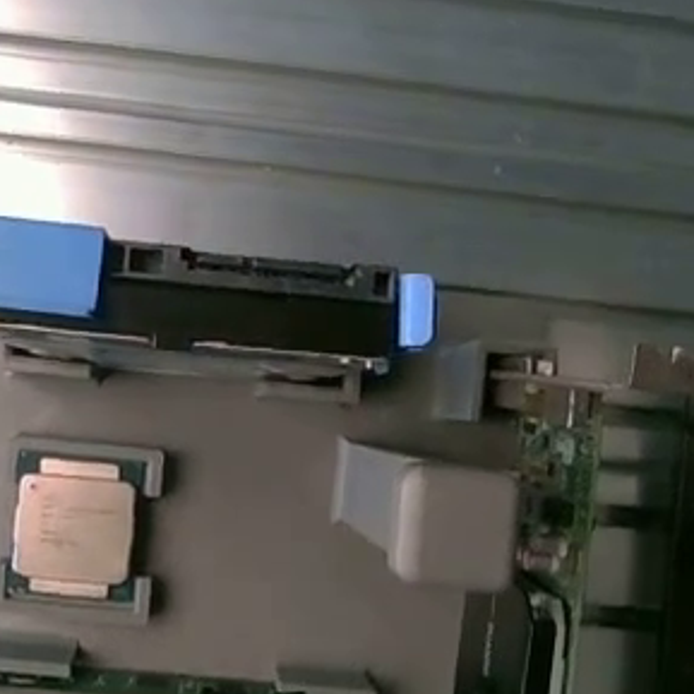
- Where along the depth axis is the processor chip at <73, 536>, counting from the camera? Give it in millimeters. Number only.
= 345
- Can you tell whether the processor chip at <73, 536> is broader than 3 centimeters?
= yes
